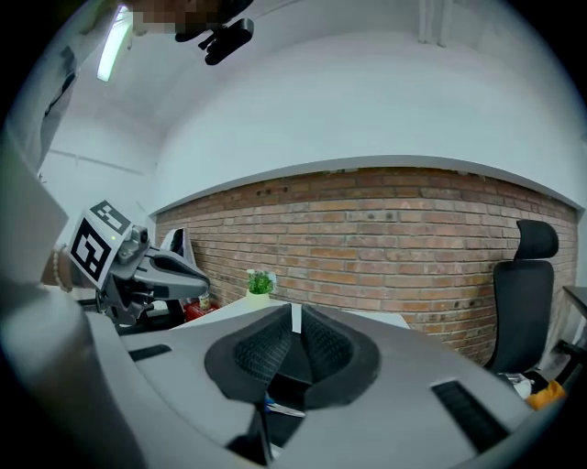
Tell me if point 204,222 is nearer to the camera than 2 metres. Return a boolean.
True
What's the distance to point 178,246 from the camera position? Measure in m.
Around 0.987 metres.
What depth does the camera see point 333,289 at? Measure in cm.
Around 67.0 centimetres.
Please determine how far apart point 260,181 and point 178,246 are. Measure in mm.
Around 893 millimetres.
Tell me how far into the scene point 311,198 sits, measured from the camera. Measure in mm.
Around 758 millimetres.
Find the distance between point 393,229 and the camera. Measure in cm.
Around 57.8 centimetres.
